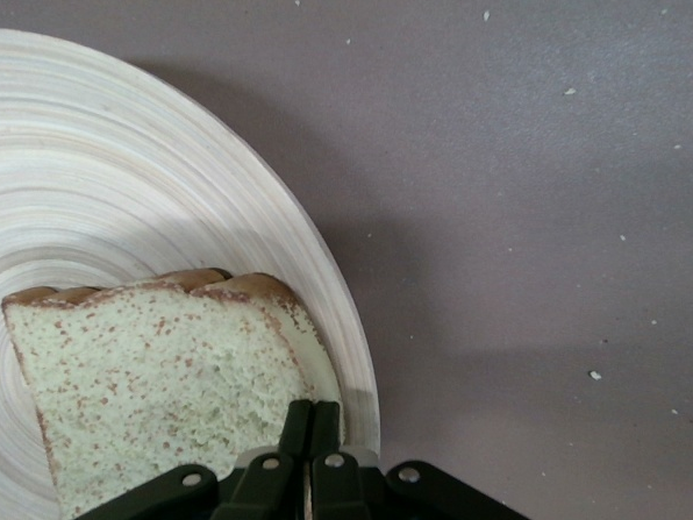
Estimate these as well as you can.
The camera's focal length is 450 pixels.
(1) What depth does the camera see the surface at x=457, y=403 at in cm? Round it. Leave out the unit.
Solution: 20
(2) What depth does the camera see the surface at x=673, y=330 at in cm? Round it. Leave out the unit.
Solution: 18
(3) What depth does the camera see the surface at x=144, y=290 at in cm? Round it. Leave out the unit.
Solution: 16
